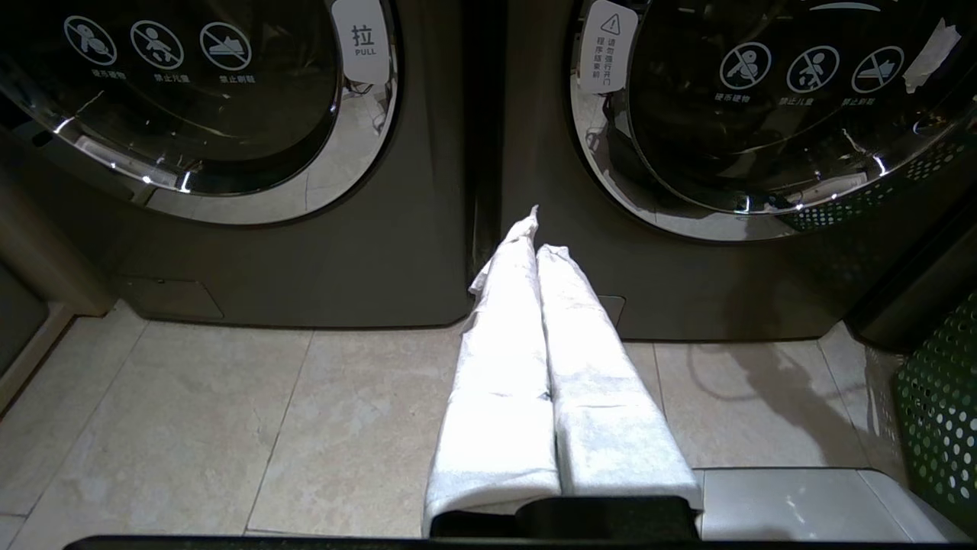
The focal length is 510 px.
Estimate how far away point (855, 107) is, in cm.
60.9
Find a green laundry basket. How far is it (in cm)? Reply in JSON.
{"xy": [937, 375], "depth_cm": 81.5}
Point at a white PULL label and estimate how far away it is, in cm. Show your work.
Pixel: (608, 33)
Opposite edges: (581, 43), (629, 53)
Apparent size = √((629 - 581)² + (53 - 43)²) = 49 px
Physical size ≈ 5.4 cm
Depth = focal length × physical size / apparent size = 510 × 5.4 / 49 = 56.2 cm
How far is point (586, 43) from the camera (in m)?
0.553
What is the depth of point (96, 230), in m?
0.799
